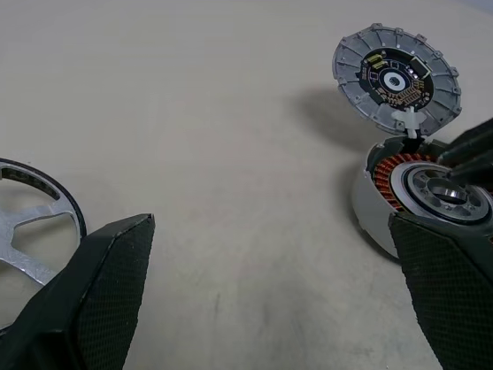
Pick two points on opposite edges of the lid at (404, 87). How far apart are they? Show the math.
Actual span ≈ 8.5 cm
Endpoints: (355, 34), (441, 127)
Apparent span = √((441 - 355)² + (127 - 34)²) = 127 px
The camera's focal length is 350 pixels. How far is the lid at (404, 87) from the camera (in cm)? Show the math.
Depth = focal length · actual span / apparent span = 350 · 8.5 / 127 = 23.4 cm
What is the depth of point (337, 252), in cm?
17.7
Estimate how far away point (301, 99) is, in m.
0.283
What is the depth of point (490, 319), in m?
0.062
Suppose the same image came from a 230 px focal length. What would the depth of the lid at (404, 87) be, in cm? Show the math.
Depth = focal length · actual span / apparent span = 230 · 8.5 / 127 = 15.4 cm
